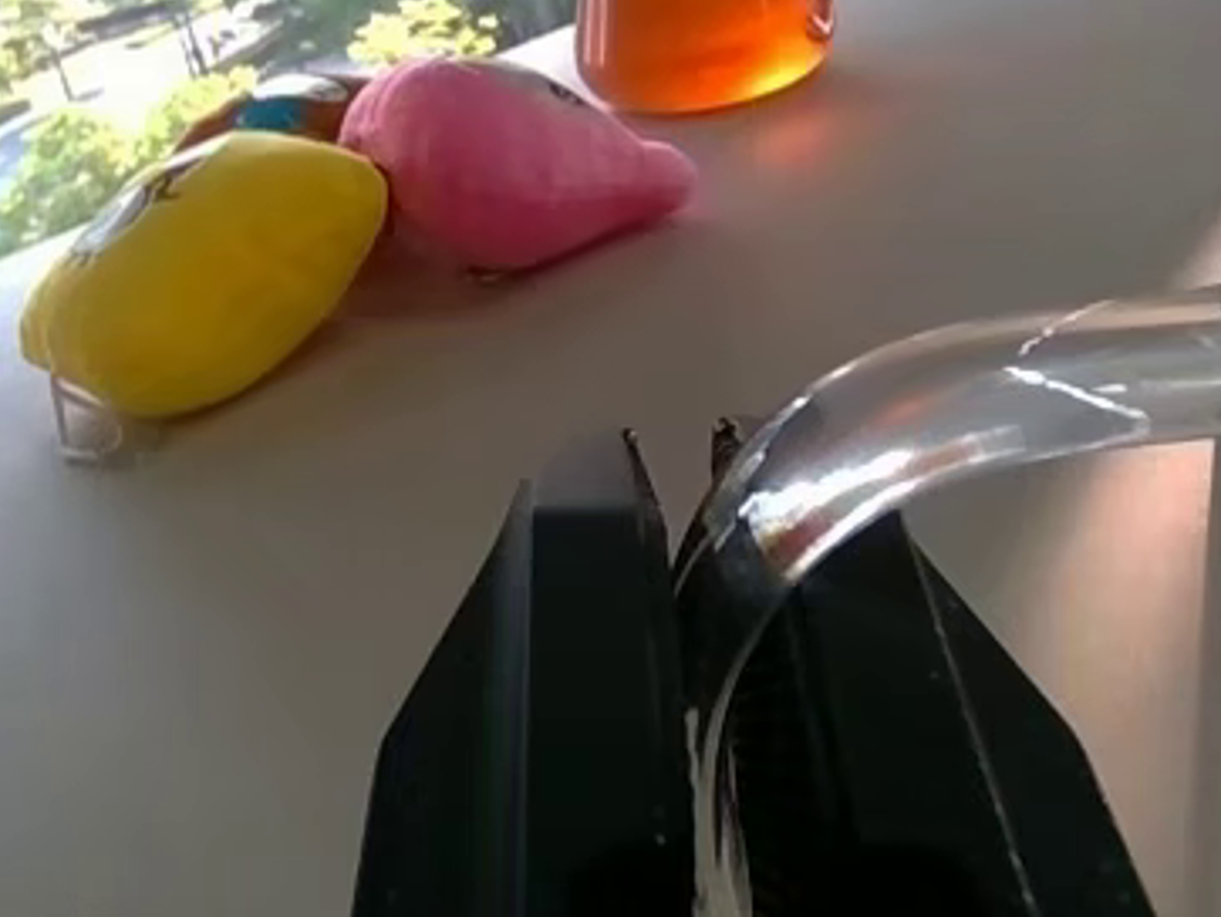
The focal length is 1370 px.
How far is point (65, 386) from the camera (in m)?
0.366
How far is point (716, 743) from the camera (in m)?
0.078
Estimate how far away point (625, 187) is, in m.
0.364
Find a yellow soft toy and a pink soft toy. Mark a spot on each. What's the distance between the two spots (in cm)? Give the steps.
Yellow soft toy: pixel (217, 261), depth ≈ 32.6 cm
Pink soft toy: pixel (510, 170), depth ≈ 35.3 cm
Difference in the image plane ≈ 7.4 cm
Depth difference = 35.3 - 32.6 = 2.7 cm
Straight-line distance = √(difference in the image plane² + depth difference²) = √(7.4² + 2.7²) = 7.9 cm
